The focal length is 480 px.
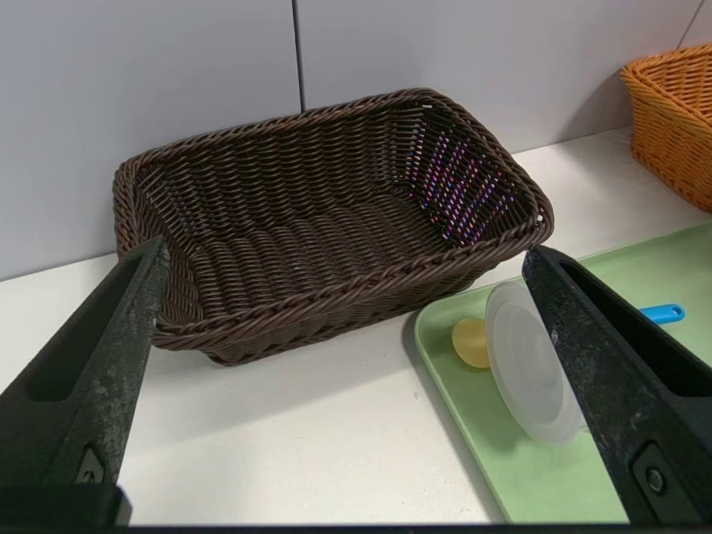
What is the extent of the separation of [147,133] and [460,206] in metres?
0.27

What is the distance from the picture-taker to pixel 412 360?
14.97 inches

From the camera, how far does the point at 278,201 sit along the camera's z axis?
449 mm

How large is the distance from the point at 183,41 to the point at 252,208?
15.3 centimetres

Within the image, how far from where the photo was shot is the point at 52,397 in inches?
2.79

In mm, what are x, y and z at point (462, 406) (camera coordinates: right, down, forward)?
(76, 101, 352)

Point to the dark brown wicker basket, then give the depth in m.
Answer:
[311, 251], 0.438 m

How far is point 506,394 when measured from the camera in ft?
1.11

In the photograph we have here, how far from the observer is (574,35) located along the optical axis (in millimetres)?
468

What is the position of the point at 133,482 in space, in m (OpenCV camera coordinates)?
(-0.154, 0.149, 0.314)

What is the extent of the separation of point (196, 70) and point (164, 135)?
0.06 meters

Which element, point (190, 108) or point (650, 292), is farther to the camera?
point (650, 292)

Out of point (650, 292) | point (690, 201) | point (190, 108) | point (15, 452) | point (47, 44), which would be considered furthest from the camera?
point (690, 201)

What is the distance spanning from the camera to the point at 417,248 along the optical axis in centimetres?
44.2

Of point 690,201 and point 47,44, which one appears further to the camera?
point 690,201

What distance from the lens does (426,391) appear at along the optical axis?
0.36 m

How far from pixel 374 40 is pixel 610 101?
0.998 feet

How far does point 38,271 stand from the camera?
438mm
